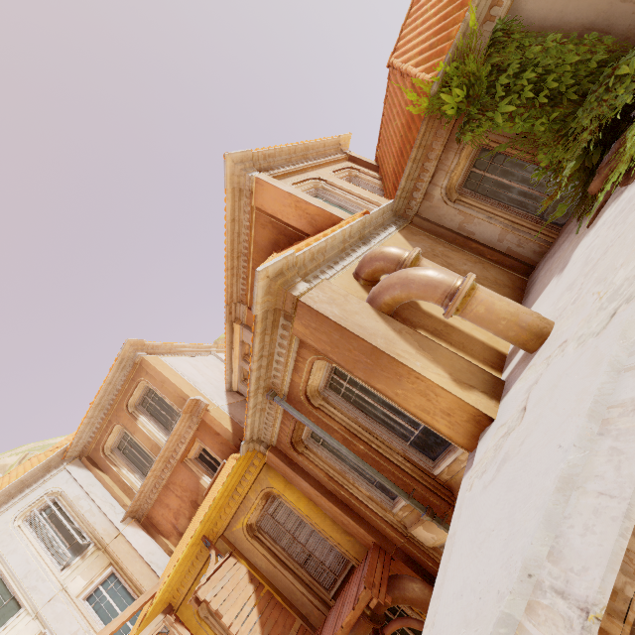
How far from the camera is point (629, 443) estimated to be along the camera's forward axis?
196cm

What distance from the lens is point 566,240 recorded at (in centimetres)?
626

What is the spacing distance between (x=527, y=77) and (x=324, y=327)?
6216mm

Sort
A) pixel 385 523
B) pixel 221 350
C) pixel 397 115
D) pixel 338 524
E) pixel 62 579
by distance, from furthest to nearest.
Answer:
pixel 221 350
pixel 62 579
pixel 397 115
pixel 338 524
pixel 385 523

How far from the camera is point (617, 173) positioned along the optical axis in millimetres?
4754

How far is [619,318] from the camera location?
8.82 feet

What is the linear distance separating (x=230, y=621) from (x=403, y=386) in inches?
292

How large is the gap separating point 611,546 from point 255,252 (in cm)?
960

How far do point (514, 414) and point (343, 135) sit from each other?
11591 mm

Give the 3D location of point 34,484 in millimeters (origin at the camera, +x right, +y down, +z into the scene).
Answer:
(-11466, 6767, 12852)

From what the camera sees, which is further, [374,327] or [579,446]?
[374,327]

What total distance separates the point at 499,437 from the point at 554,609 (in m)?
2.03

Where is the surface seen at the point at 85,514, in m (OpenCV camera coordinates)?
(-9.16, 7.78, 12.55)

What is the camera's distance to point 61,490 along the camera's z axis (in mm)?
12961

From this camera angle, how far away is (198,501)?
12219 millimetres

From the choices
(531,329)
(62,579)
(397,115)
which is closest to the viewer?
(531,329)

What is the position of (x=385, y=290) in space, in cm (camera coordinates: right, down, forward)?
(108, -43, 504)

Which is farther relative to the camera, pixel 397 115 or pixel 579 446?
pixel 397 115

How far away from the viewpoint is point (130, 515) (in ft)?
41.7

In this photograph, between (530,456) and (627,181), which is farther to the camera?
(627,181)

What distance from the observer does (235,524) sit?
9.28 meters

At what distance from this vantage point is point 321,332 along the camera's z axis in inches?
203

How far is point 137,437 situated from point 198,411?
3.35 meters
